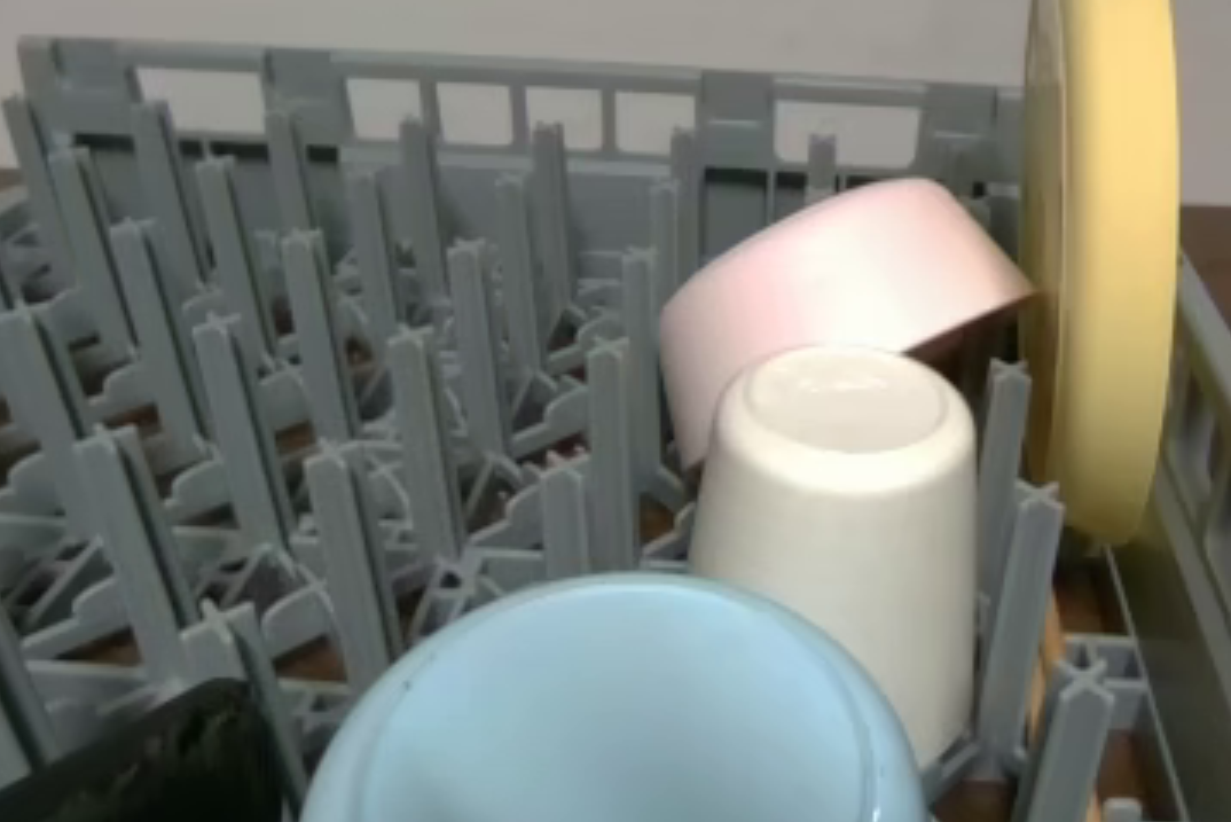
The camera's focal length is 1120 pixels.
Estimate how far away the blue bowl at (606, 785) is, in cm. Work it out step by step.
Physical size ≈ 9.5 cm
Edges: (318, 770), (916, 770)
Apparent size = 916 - 318 = 598 px
Distance = focal length * physical size / apparent size = 1120 * 9.5 / 598 = 17.8 cm
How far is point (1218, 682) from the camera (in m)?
0.26
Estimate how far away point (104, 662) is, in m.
0.30
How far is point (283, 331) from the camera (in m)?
0.46
